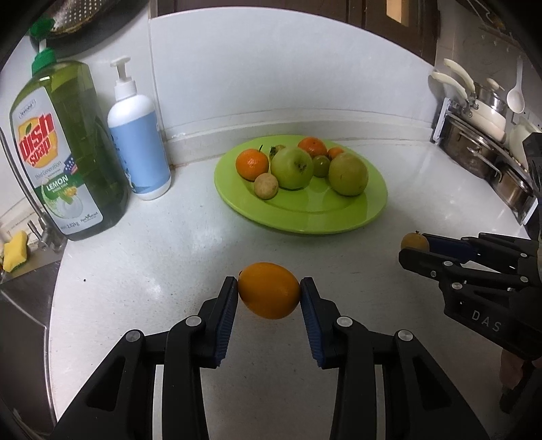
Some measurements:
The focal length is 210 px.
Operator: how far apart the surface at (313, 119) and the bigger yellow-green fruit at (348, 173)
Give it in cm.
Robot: 18.1
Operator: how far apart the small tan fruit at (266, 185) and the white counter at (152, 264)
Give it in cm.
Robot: 14.2
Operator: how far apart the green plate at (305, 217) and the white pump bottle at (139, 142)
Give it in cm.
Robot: 19.9
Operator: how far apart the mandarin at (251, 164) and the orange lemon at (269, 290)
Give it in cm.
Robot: 16.8
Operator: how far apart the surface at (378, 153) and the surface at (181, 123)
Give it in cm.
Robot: 36.3
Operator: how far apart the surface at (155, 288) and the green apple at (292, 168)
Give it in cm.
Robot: 18.2
